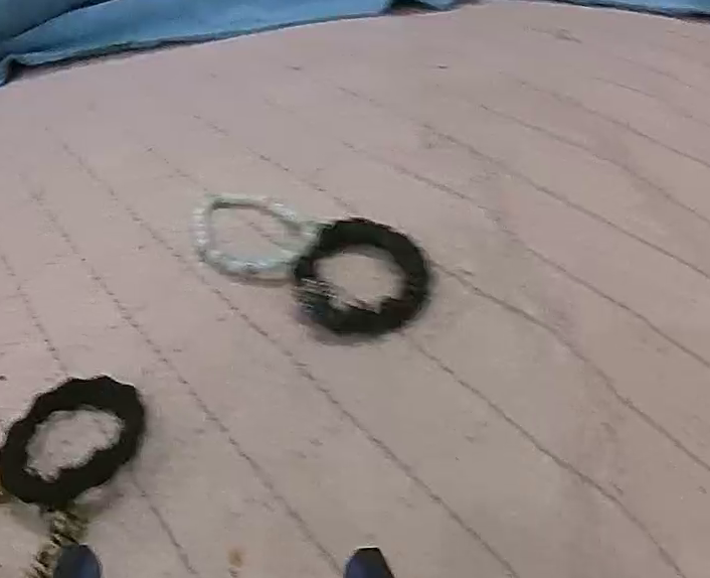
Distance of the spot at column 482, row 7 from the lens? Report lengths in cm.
40.3 centimetres
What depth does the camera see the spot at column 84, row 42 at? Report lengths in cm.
48.5 centimetres
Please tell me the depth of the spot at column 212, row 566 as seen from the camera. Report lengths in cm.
15.7 centimetres
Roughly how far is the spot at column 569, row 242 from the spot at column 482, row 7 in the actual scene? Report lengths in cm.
25.1 centimetres
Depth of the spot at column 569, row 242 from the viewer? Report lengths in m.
0.229 metres
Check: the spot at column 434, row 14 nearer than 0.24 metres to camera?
no
